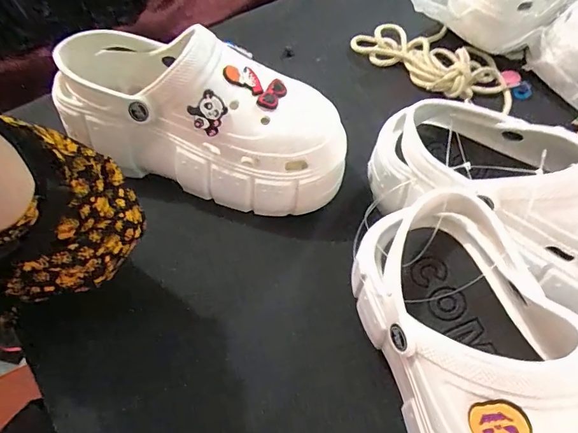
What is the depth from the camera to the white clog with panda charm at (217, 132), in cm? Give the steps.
Opposite edges: (53, 61), (347, 150)
True span across the view ≈ 25.6 cm
Apparent span = √((347 - 53)² + (150 - 61)²) = 307 px
Focal length ≈ 420 px
Distance = focal length × true span / apparent span = 420 × 25.6 / 307 = 35.0 cm
